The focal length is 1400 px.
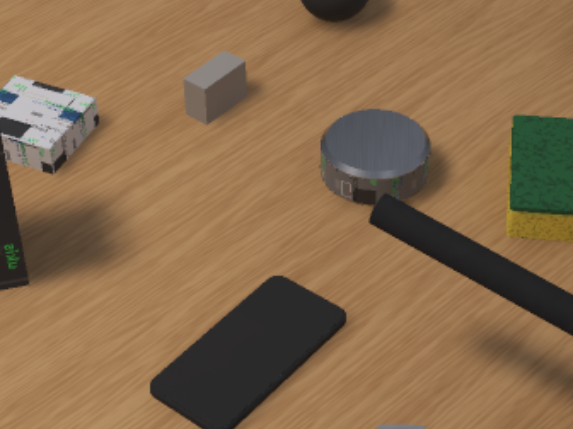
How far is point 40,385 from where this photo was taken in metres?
0.956

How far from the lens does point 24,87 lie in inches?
45.95

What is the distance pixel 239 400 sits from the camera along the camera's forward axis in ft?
3.066

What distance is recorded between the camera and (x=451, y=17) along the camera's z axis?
1.280 meters
